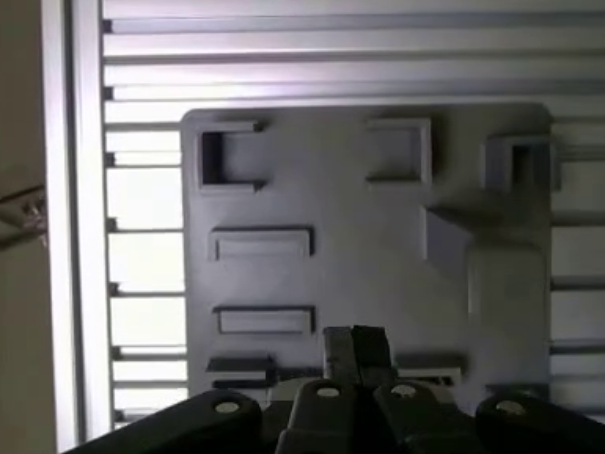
what depth is the grey holder tray at pixel (335, 206) at
Use millimetres. No need to be exact. 363
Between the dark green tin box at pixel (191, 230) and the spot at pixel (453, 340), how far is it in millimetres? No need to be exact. No dark green tin box visible.
So how far away from us is the spot at pixel (478, 95) in this picture in millimetres? No need to be exact. 360
How far from the camera would you say the spot at pixel (266, 234) is in millimetres? No need to be exact. 357
